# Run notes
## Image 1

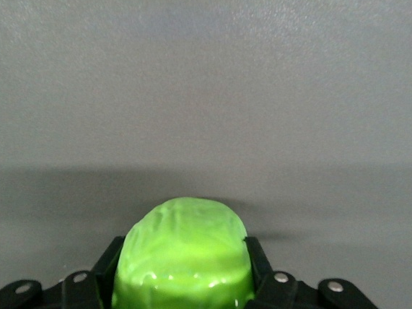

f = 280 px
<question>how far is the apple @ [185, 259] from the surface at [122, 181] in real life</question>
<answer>Around 2.9 inches, point to point.</answer>
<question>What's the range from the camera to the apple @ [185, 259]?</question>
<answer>I'd say 4.5 inches.</answer>
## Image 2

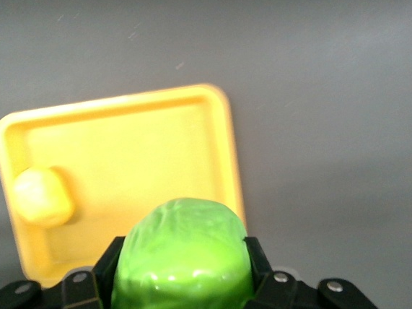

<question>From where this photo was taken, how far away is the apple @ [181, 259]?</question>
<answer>Roughly 4.5 inches from the viewpoint.</answer>
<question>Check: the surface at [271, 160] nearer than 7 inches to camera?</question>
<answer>No.</answer>
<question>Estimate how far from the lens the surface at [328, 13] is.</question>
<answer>16.2 inches.</answer>
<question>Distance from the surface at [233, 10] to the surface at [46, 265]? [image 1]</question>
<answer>~7.6 inches</answer>
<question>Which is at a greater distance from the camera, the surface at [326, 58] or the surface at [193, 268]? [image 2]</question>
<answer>That's the surface at [326, 58].</answer>
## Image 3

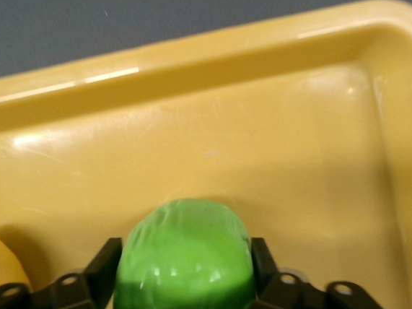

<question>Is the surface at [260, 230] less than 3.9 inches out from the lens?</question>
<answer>No.</answer>
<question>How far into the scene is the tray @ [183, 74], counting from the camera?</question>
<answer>It's about 6.4 inches away.</answer>
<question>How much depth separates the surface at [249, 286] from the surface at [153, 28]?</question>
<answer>Roughly 2.1 inches.</answer>
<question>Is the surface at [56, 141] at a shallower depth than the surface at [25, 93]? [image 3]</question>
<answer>No.</answer>
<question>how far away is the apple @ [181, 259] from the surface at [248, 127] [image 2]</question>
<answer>Around 13.0 inches.</answer>
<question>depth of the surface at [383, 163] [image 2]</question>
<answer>Approximately 17.5 inches.</answer>
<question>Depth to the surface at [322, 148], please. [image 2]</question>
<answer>It's 17.2 inches away.</answer>
